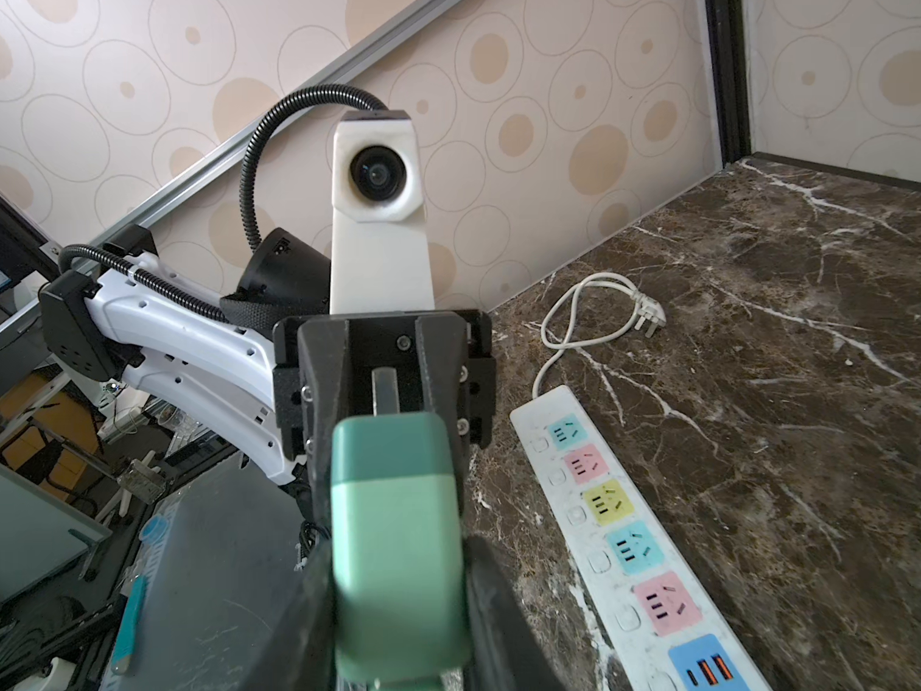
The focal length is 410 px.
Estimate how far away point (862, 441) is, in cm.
34.0
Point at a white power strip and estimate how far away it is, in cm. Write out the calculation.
Location: (623, 536)
Opposite edges: (588, 589), (667, 536)
Size in pixels = √((667 - 588)² + (589 - 536)²) = 95 px
Actual size ≈ 7.7 cm
Depth = focal length × actual size / size in pixels = 410 × 7.7 / 95 = 33.2 cm
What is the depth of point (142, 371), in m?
0.365
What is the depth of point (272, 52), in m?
0.546
